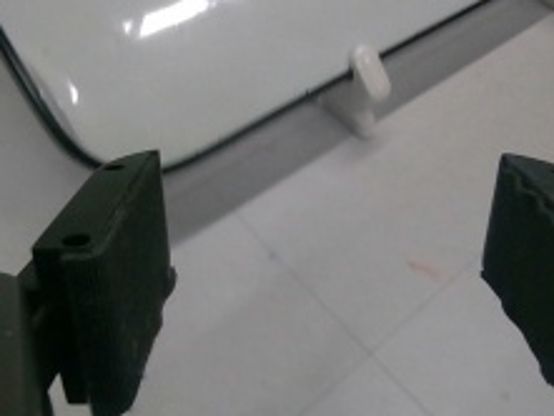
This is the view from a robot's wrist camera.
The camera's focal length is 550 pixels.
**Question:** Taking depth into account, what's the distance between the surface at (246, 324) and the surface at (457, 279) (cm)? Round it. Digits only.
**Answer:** 8

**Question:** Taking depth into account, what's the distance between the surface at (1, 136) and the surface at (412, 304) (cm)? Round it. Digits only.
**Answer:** 17

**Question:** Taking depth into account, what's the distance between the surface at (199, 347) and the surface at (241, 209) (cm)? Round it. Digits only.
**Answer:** 6

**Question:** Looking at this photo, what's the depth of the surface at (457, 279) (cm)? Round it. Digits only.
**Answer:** 20

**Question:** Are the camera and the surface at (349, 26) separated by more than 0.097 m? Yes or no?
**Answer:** Yes.

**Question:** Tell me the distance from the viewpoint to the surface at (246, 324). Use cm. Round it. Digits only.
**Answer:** 18

